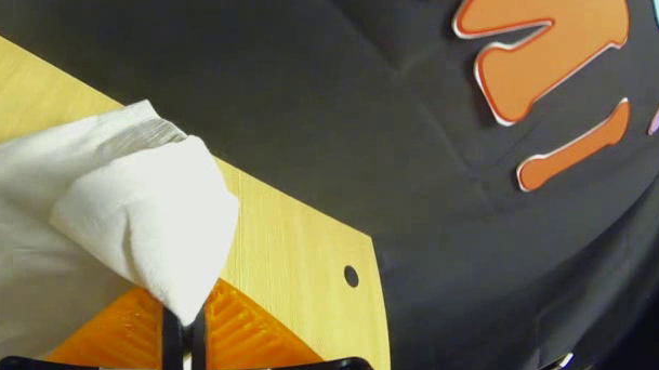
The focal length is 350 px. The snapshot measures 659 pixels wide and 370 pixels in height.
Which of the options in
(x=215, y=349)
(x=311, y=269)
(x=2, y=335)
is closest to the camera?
(x=215, y=349)

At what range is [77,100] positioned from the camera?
0.35m

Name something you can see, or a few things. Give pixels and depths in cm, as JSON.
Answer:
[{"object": "white trousers", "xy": [14, 251], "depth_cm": 19.3}]

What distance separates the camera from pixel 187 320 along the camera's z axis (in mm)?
103

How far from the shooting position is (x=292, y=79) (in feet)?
1.27

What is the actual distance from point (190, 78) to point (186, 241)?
1.065 feet

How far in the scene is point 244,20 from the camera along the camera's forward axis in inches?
12.16

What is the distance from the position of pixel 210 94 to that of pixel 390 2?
0.26m

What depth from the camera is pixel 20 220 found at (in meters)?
0.20

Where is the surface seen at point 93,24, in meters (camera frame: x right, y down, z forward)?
(-0.253, -0.207, 0.281)

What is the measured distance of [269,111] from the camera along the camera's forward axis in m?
0.44

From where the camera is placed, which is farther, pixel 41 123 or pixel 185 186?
pixel 41 123

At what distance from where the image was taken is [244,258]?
0.48m

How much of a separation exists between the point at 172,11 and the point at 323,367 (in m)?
0.36

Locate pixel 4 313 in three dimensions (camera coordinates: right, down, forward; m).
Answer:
(-0.230, 0.136, 0.167)

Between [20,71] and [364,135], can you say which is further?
[364,135]

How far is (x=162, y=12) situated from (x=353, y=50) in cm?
21.0

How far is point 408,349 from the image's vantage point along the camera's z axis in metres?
0.98
